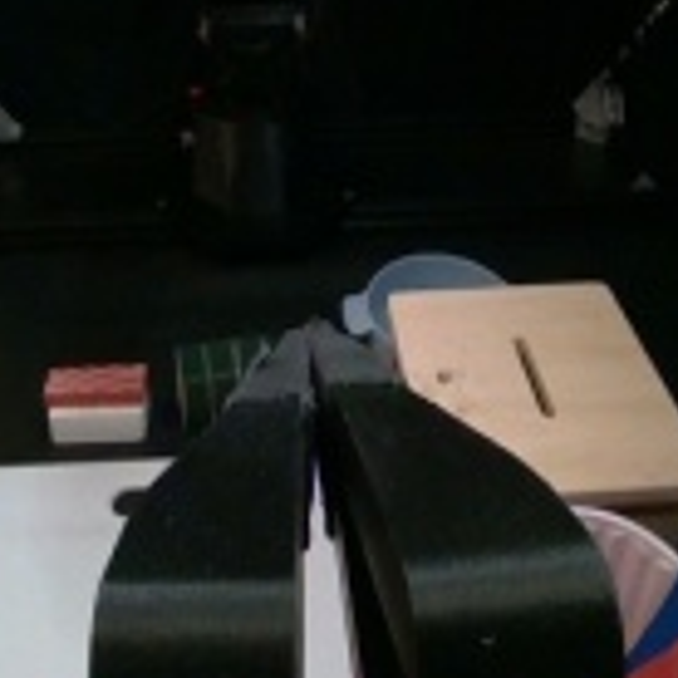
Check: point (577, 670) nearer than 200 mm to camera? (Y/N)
Y

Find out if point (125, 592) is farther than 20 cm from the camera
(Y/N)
N

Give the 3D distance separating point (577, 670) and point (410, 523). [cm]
1.9 cm

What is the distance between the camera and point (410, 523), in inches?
3.3 in

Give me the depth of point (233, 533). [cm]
8.2 cm

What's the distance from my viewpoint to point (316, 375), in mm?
121 mm

